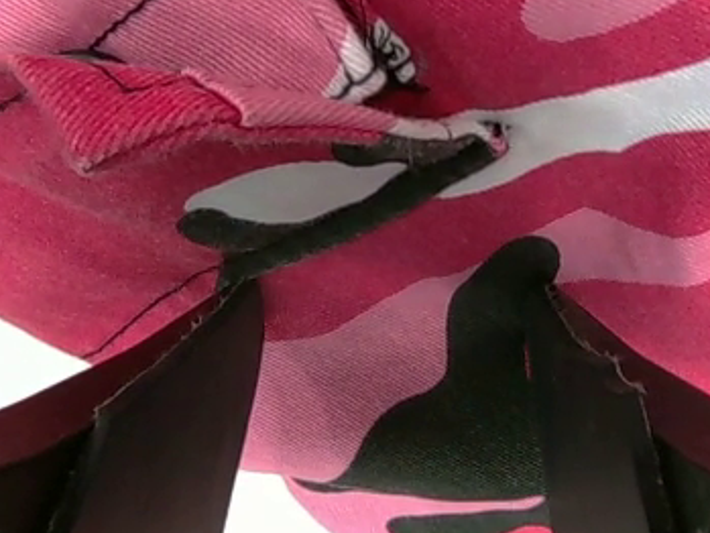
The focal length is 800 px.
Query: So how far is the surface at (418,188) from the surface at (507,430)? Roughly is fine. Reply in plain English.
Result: I get 57 mm.
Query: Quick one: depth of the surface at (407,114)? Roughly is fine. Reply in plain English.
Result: The surface at (407,114) sits about 109 mm away.
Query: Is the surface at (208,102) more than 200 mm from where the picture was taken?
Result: Nope.
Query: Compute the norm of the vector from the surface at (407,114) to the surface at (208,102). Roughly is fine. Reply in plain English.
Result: The distance is about 27 mm.
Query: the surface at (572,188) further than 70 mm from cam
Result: Yep.
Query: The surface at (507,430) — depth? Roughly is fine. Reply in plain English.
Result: Approximately 149 mm.
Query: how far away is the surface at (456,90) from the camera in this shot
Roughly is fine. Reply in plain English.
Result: 106 mm or so.
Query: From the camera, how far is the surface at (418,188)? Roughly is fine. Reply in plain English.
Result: Somewhere near 116 mm.
